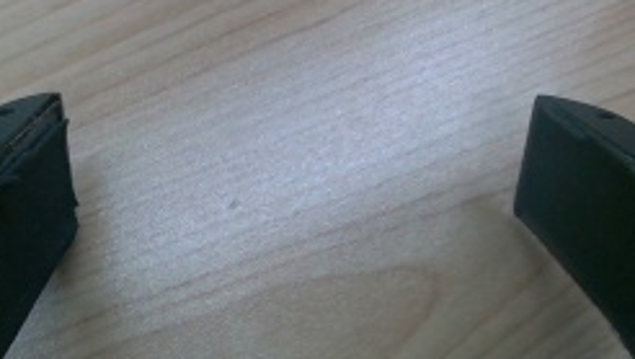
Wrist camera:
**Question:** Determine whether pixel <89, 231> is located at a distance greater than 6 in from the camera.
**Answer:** Nope

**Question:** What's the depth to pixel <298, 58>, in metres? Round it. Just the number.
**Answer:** 0.12

